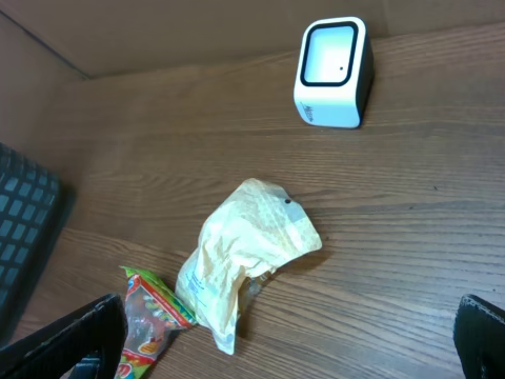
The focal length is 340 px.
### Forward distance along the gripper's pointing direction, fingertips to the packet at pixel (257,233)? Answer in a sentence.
The remaining forward travel before the fingers are even with the packet at pixel (257,233) is 26.7 cm.

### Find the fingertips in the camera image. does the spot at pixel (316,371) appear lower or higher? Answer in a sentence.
The spot at pixel (316,371) is lower in the camera image.

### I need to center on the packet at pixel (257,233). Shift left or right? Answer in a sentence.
The lateral correction needed for the packet at pixel (257,233) is to the left.

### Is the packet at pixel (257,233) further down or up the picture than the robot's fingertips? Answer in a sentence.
The packet at pixel (257,233) is further up in the picture.

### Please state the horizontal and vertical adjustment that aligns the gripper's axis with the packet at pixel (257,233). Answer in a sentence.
Aligning the claw with the packet at pixel (257,233) in the gripper's frame takes 3.8 cm to the left and 14.1 cm down.

